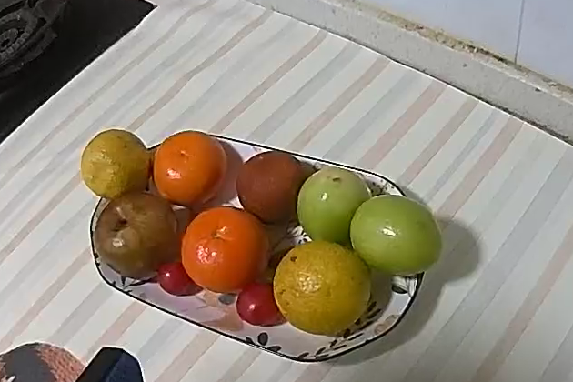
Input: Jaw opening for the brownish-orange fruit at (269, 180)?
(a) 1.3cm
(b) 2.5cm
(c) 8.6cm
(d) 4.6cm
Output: (d)
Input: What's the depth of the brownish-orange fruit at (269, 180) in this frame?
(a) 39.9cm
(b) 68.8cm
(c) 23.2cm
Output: (a)
